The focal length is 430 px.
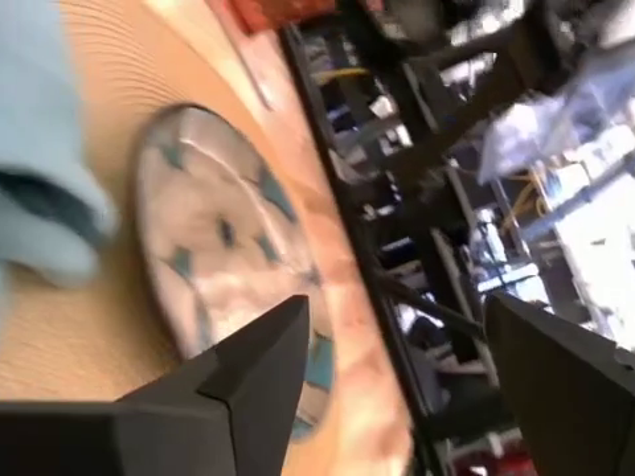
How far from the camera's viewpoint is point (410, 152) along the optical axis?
0.615 metres

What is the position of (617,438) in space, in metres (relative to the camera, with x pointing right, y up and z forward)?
(0.043, -0.029, 0.057)

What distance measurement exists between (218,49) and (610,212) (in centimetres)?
369.7

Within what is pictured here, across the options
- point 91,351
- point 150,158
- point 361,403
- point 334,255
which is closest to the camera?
point 91,351

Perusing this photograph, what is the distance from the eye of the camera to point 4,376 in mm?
145

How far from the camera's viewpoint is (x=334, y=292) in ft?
1.727

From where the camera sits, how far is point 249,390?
6.6cm

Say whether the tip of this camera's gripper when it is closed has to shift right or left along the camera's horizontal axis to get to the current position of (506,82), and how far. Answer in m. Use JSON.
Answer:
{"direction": "right", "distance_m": 0.180}

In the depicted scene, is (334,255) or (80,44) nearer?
(80,44)

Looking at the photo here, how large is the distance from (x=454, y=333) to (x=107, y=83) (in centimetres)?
56.8

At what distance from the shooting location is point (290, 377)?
3.49 inches

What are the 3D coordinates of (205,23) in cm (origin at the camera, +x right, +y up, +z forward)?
(-11.3, 22.1, 45.3)

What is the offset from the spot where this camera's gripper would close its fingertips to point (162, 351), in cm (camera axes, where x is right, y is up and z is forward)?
(-9.5, -3.4, 10.5)

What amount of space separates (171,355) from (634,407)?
0.666 ft

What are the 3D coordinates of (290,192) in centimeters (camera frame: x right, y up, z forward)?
(-3.0, 5.3, 50.9)

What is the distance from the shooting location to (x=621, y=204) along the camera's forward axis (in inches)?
125.34

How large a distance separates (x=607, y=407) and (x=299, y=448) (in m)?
0.276

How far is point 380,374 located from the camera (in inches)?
23.01

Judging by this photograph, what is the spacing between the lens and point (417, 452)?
59.8cm

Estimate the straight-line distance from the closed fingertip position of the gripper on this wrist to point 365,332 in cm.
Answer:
50.5

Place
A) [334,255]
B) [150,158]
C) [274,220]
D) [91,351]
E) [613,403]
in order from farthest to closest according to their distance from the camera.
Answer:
[334,255] > [274,220] > [150,158] > [91,351] > [613,403]

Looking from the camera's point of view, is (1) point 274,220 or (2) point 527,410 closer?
(2) point 527,410

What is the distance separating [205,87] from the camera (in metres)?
0.387

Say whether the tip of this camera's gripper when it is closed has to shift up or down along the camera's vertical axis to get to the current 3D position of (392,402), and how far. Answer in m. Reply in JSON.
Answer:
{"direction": "down", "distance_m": 0.210}

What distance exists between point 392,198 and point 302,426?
0.457 meters

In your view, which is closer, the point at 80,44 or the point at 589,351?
the point at 589,351
